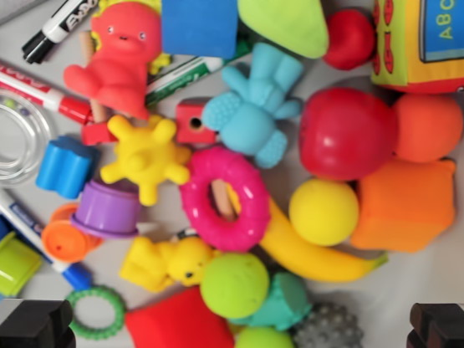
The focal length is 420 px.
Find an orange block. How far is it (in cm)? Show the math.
Position in the image: (405, 204)
Endpoints: (359, 205), (454, 206)
Apparent size = sqrt((454 - 359)^2 + (206 - 205)^2) = 95 px
Actual size ≈ 8.3 cm
Distance = focal length * actual size / apparent size = 420 * 8.3 / 95 = 36.7 cm
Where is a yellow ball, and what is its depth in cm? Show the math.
Position in the image: (323, 212)
Endpoints: (288, 207), (358, 218)
Apparent size = sqrt((358 - 288)^2 + (218 - 207)^2) = 71 px
Actual size ≈ 6.1 cm
Distance = focal length * actual size / apparent size = 420 * 6.1 / 71 = 36.1 cm
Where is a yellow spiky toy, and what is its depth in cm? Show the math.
Position in the image: (145, 157)
Endpoints: (139, 200), (154, 115)
Apparent size = sqrt((154 - 139)^2 + (200 - 115)^2) = 86 px
Actual size ≈ 7.4 cm
Distance = focal length * actual size / apparent size = 420 * 7.4 / 86 = 36.1 cm
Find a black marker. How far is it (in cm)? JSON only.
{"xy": [58, 25], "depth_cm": 32.9}
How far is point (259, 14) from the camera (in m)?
0.277
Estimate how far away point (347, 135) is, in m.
0.320
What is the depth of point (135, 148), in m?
0.335
